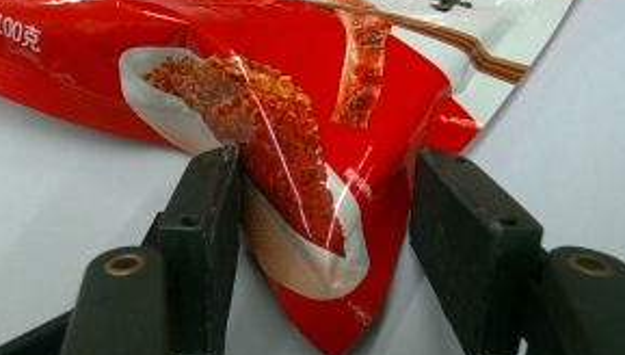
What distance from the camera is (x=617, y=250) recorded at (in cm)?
11.0

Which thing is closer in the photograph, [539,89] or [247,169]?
[247,169]

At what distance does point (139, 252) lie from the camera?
66 mm

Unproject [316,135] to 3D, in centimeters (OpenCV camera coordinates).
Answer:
(0.1, -0.8, 8.5)

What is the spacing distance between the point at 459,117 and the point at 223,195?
0.057 meters

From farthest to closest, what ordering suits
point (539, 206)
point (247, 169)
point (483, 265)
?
point (539, 206)
point (247, 169)
point (483, 265)

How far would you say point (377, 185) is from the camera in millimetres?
86

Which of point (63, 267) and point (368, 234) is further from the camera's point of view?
point (63, 267)

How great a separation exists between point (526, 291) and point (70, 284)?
0.095 metres

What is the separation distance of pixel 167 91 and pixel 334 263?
1.97 inches

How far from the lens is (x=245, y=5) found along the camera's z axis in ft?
0.351

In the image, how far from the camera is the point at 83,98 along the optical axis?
0.109 metres

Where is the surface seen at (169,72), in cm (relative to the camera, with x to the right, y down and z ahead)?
(-3.0, -2.2, 9.6)

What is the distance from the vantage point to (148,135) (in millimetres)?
118

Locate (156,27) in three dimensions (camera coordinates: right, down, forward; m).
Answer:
(-0.034, -0.032, 0.098)

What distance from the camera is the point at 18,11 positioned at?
0.110 meters

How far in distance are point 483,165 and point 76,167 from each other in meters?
0.103

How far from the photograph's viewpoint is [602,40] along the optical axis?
5.23 inches

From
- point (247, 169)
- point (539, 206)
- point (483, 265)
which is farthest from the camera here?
point (539, 206)

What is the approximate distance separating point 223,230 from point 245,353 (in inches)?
1.50

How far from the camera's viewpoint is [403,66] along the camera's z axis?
0.353 ft

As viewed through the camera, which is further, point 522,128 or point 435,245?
point 522,128
